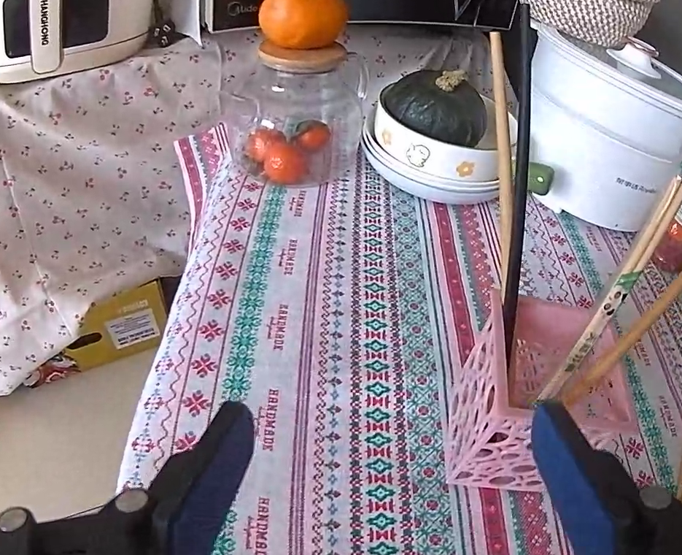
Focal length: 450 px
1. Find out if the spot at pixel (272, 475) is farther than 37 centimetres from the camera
No.
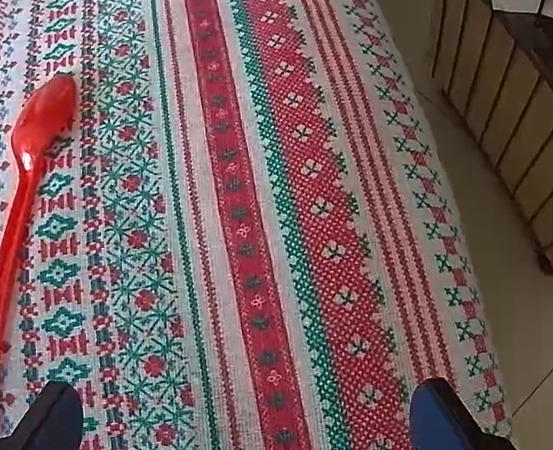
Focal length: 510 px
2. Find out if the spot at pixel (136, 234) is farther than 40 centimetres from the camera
No.
